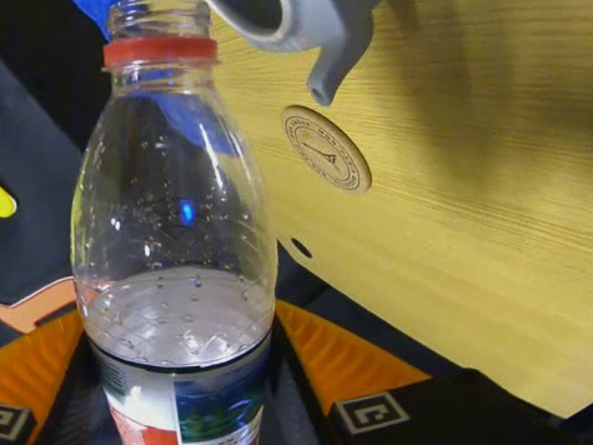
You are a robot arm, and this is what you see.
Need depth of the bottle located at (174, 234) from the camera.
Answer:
about 3 in
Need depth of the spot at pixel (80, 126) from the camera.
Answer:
about 20 in
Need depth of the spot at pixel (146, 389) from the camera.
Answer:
about 4 in
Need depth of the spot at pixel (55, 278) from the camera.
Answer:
about 24 in
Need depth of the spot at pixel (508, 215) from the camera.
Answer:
about 10 in
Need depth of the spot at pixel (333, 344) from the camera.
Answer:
about 5 in
